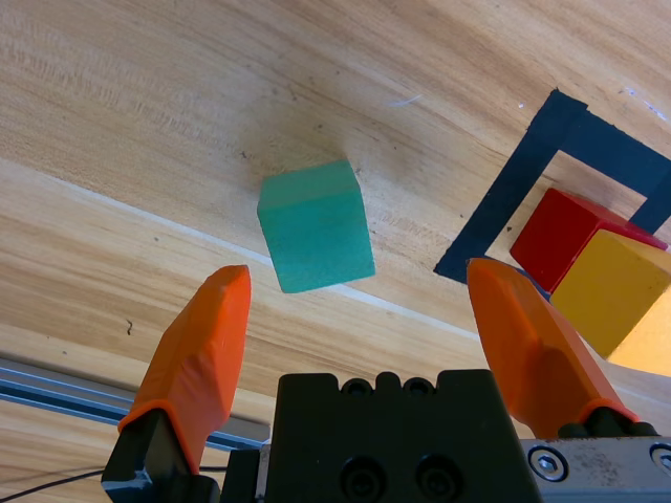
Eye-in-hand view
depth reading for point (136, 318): 0.221 m
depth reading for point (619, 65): 0.180 m
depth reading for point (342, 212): 0.158 m
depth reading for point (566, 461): 0.066 m
